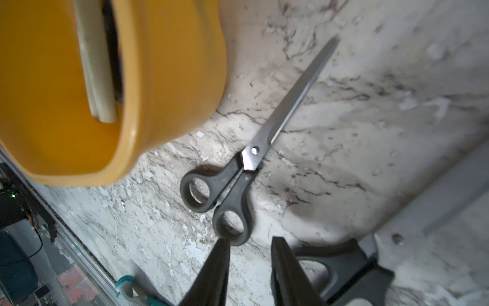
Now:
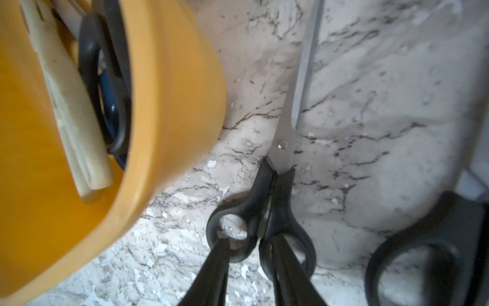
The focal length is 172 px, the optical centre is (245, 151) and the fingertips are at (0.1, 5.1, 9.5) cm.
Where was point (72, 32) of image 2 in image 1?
out of view
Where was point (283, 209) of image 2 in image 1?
[238, 194]
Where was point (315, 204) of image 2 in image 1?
[265, 201]
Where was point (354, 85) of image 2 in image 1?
[329, 132]
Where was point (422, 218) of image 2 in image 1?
[330, 246]
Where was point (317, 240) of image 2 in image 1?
[257, 223]
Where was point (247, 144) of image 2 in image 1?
[231, 134]
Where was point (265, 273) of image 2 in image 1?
[213, 227]
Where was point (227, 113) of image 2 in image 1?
[222, 100]
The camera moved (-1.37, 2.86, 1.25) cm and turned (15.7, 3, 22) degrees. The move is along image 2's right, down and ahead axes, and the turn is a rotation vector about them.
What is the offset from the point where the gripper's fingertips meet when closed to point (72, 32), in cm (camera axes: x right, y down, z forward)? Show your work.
In image 1: out of view, so can't triangulate
Depth ≈ 10.9 cm
Right of the camera ≈ -11.1 cm
Down from the camera ≈ -7.1 cm
From the fingertips = (right, down, depth) − fingertips = (-11.1, -7.1, 10.9) − (0.1, 5.1, 9.5) = (-11.2, -12.2, 1.4) cm
Between the fingers? no
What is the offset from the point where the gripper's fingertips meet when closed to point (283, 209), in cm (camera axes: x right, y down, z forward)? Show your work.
In image 1: (238, 194)
Lens distortion: small
With the camera's turn undone = (238, 194) rotated by (-15.7, -3, -22) degrees = (256, 249)
Parallax in y = 249 − 209 = 40 px
Pixels from centre = 249 − 151 = 98 px
Depth = (focal length × move down − pixels from centre × move ahead) ÷ parallax = (172 × 2.86 − 98 × 1.25) ÷ 40 = (491.92 − 122.5) ÷ 40 = 369.42 ÷ 40 = 9.2 cm
Right of the camera ≈ 2.0 cm
Down from the camera ≈ 2.9 cm
From the fingertips = (right, down, depth) − fingertips = (2.0, 2.9, 9.2) − (0.1, 5.1, 9.5) = (1.9, -2.2, -0.3) cm
Between the fingers? no
